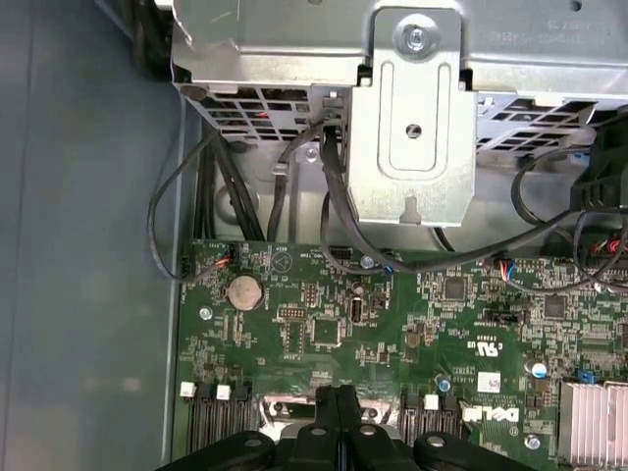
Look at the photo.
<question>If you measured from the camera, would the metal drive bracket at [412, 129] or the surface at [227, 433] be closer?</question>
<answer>The metal drive bracket at [412, 129] is in front.</answer>
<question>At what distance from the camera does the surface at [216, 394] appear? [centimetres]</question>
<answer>The surface at [216, 394] sits about 21.9 cm away.</answer>
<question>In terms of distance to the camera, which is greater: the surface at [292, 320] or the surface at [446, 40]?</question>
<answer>the surface at [292, 320]</answer>
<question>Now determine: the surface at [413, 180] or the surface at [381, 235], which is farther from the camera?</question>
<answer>Looks like the surface at [381, 235].</answer>
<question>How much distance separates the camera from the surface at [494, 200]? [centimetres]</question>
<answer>It's 24.1 cm away.</answer>
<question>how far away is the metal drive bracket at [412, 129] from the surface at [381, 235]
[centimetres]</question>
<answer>Around 10.0 cm, point to point.</answer>
